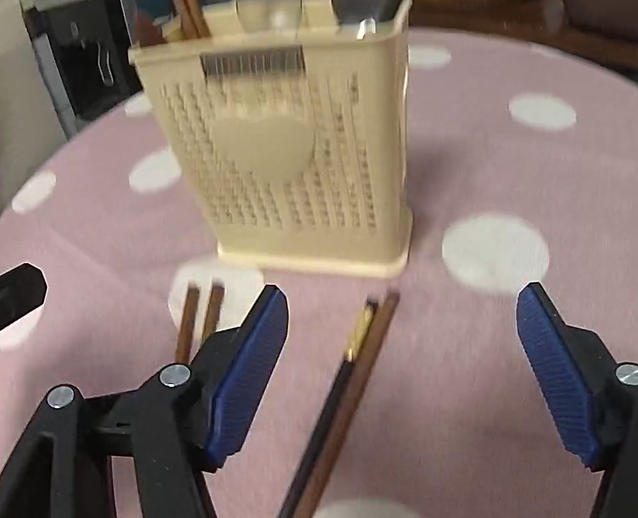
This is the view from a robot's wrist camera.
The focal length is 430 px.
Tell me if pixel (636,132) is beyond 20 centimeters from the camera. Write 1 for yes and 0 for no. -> 1
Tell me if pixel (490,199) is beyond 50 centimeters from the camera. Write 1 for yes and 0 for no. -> 0
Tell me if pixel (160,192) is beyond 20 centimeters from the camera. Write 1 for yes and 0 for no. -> 1
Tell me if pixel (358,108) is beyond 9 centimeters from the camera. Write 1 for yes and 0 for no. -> 1
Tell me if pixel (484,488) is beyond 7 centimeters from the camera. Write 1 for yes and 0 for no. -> 1
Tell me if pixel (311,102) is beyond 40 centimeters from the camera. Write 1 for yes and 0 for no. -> 0
